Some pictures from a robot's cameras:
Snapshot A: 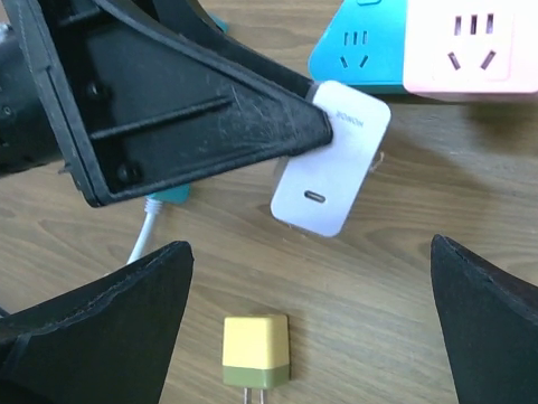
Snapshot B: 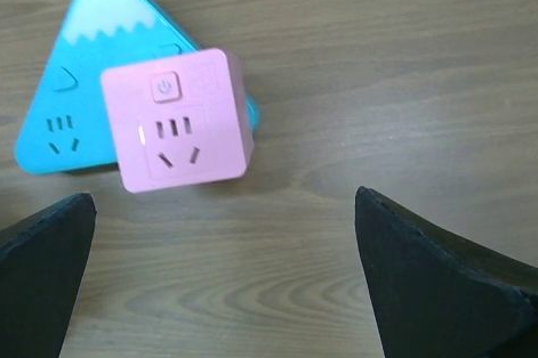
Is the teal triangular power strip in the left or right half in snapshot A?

Right.

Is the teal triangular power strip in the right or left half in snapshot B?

Left.

